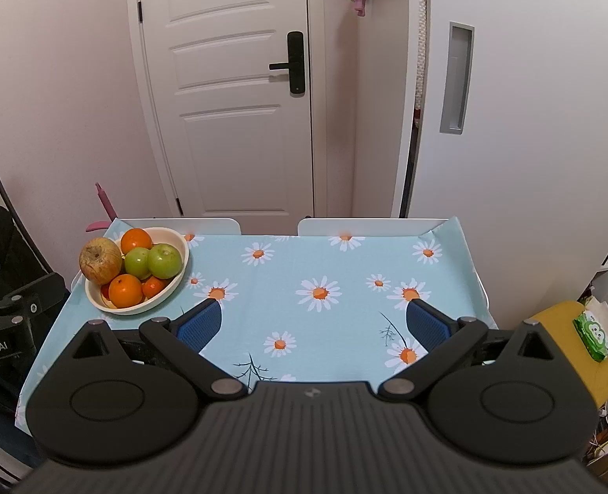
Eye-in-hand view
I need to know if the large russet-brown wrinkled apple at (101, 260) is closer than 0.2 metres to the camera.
no
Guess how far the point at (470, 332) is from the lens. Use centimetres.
Close to 7.5 centimetres.
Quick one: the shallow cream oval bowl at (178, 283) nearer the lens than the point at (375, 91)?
yes
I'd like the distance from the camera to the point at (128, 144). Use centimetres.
Maybe 110.0 centimetres.
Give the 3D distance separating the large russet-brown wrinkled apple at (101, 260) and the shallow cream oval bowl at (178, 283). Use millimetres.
Straight line: 127 millimetres.
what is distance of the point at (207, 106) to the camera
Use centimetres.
That's 117.8 centimetres.
